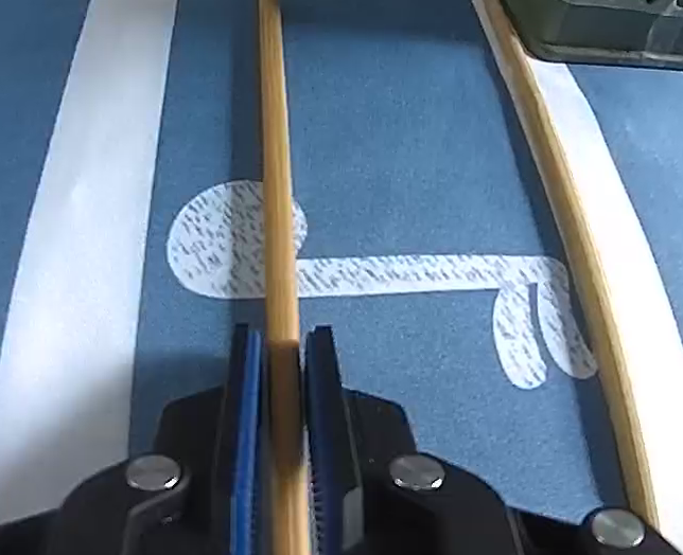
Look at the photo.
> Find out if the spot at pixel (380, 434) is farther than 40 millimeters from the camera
Yes
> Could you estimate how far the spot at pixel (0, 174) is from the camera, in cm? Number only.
14.3
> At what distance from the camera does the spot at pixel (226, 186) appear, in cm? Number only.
15.3
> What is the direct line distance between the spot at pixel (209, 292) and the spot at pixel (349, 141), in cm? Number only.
5.8
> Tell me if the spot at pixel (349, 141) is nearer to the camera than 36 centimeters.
Yes
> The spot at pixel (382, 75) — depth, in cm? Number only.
18.4
